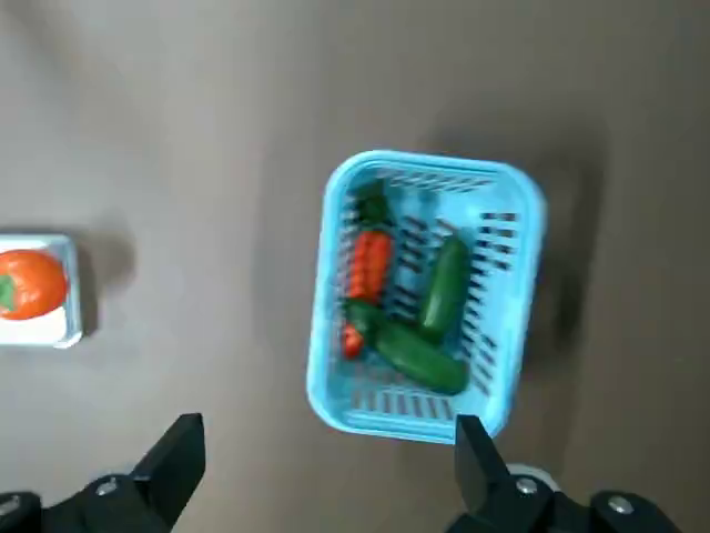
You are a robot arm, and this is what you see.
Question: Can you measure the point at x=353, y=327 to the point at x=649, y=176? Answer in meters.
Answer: 0.415

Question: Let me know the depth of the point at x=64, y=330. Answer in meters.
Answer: 0.554

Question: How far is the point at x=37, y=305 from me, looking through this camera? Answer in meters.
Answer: 0.485

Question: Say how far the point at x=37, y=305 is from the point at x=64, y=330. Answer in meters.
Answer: 0.080

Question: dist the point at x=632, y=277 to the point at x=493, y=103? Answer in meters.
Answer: 0.287

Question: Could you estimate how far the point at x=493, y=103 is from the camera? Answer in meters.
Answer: 0.528

